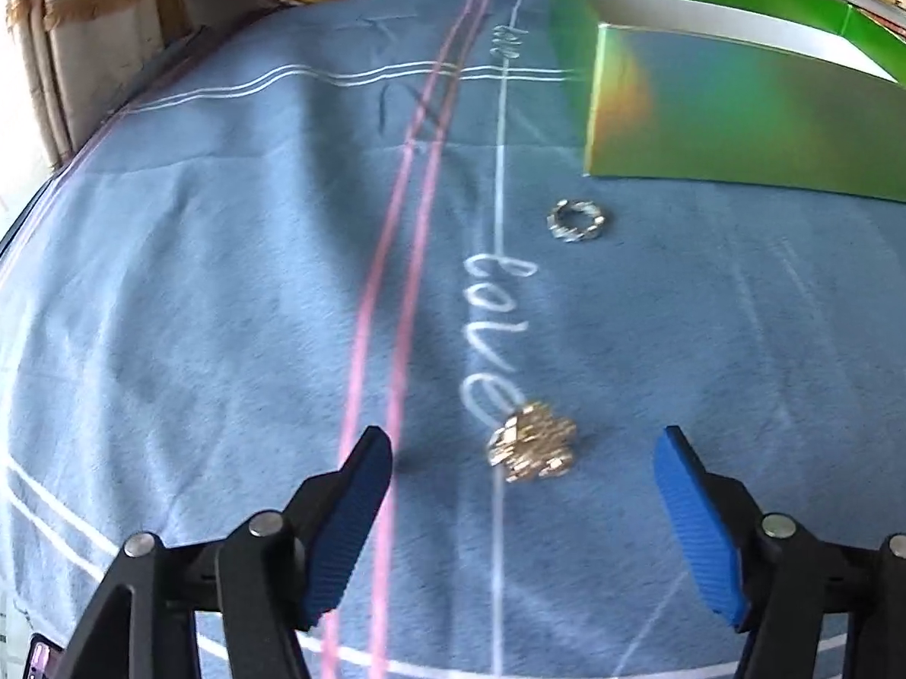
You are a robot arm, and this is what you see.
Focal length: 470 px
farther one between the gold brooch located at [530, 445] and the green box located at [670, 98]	the green box
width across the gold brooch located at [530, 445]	0.022 metres
